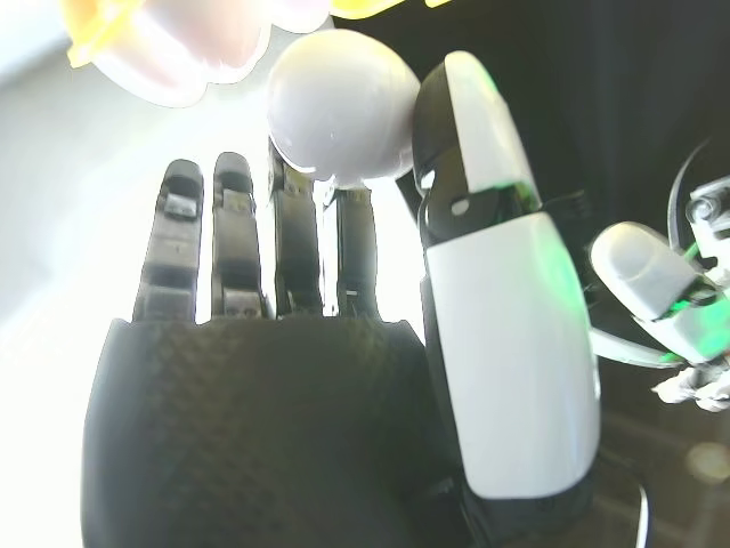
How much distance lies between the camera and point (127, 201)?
318 millimetres

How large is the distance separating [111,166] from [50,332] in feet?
0.512

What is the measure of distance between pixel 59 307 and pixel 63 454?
0.148 m

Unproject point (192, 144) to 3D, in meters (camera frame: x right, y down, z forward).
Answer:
(-0.167, -0.132, 0.336)

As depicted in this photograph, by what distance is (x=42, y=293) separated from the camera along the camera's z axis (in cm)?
29.8

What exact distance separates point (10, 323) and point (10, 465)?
0.137 meters

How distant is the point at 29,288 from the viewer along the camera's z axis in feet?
0.956

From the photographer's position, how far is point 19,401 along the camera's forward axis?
30.5cm

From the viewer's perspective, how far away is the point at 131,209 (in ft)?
1.055

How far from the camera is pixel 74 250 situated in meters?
0.304

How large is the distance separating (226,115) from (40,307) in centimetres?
23.9

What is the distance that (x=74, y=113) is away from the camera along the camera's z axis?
0.285 meters

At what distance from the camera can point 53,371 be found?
31.3 cm

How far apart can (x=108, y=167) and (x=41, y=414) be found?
0.233 m

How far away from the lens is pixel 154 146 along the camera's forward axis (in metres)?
0.321

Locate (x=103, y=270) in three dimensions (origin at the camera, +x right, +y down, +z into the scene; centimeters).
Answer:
(-24.0, -1.3, 32.0)

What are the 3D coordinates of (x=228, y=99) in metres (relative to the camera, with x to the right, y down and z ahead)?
(-0.136, -0.180, 0.346)

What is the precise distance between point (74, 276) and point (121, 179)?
0.311ft
